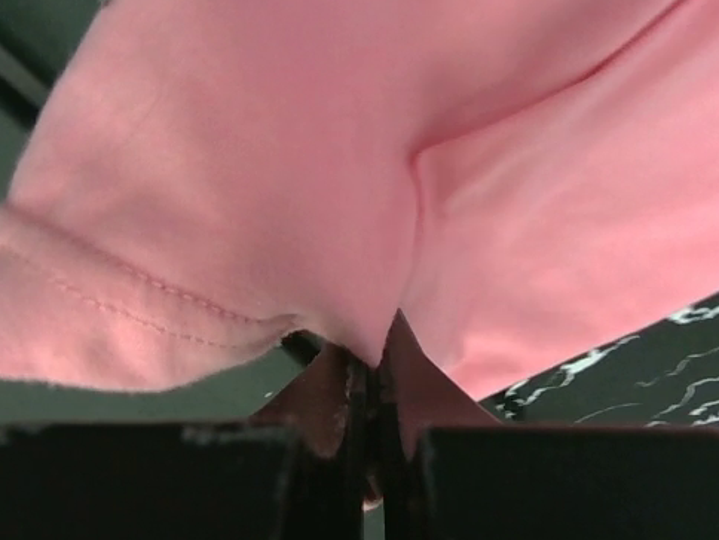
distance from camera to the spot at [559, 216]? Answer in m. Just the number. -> 0.172
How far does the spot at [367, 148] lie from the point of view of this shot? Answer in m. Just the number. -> 0.145
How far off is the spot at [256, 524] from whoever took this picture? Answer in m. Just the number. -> 0.033
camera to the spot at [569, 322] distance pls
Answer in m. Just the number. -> 0.198
